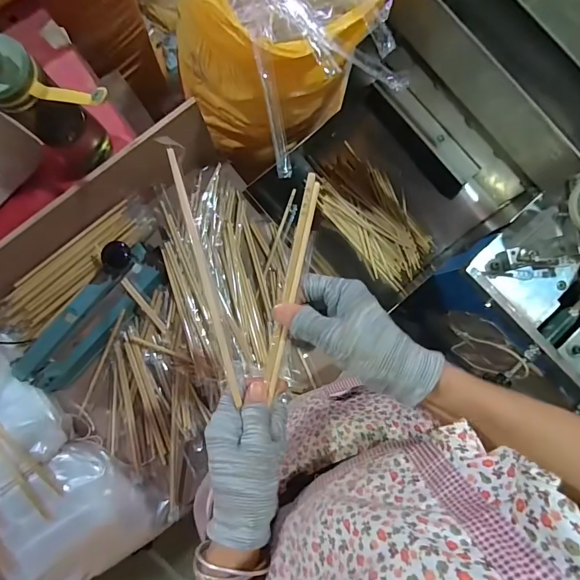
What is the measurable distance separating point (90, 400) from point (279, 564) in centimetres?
56.6

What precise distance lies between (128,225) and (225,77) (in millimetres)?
305

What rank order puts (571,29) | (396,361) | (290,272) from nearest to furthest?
1. (396,361)
2. (290,272)
3. (571,29)

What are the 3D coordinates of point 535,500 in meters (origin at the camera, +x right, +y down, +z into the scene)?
(0.116, 0.099, 0.182)

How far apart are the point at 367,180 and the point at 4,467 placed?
0.882 m

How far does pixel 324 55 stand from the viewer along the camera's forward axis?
514 mm

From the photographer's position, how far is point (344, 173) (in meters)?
0.842

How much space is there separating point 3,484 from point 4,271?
14.90 inches

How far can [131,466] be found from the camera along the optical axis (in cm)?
70.2

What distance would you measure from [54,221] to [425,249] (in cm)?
70.7

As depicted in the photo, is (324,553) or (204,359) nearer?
(324,553)

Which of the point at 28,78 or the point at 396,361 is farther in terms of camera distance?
the point at 28,78

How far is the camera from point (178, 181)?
277mm

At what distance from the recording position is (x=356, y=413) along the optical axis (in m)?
0.379

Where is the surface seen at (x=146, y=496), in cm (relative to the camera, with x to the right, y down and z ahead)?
(-26.6, 38.1, 71.3)

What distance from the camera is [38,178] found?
24.03 inches

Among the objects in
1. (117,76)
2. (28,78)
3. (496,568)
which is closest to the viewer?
(496,568)

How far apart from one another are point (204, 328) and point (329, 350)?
0.437 metres

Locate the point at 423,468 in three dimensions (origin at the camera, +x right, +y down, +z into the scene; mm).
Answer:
(91, 121, 262)

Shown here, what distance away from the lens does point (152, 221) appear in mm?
721

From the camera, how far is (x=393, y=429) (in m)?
0.353

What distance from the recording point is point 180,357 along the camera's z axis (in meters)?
0.694
